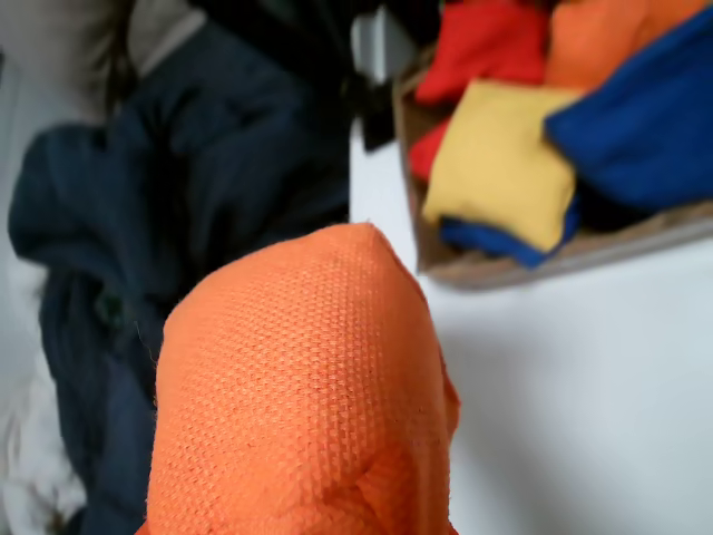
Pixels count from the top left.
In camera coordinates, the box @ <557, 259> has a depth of 7.5in.
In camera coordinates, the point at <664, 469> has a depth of 8.0in.
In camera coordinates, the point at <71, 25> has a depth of 26.8in.
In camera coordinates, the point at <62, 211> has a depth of 20.7in.
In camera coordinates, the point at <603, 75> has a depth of 6.7in.
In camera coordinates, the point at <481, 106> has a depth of 7.5in.
